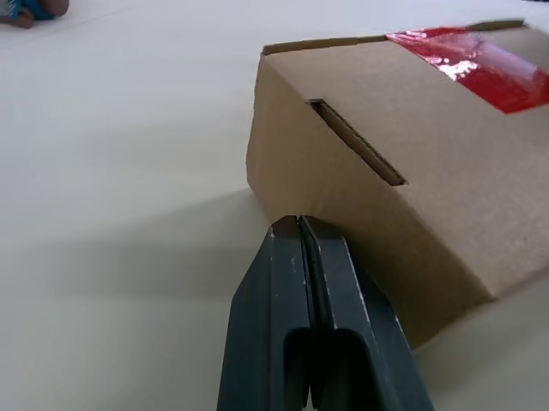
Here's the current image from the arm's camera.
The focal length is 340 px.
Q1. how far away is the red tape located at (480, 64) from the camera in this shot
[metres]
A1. Approx. 0.119 m.

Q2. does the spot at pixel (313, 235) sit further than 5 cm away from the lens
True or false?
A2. True.

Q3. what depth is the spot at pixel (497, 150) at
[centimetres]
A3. Approx. 8.8 cm.

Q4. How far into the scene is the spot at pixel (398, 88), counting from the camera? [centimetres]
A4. Approx. 10.1 cm.

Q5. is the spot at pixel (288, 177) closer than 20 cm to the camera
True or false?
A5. True.

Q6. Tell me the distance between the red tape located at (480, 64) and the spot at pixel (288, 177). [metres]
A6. Approx. 0.082 m.

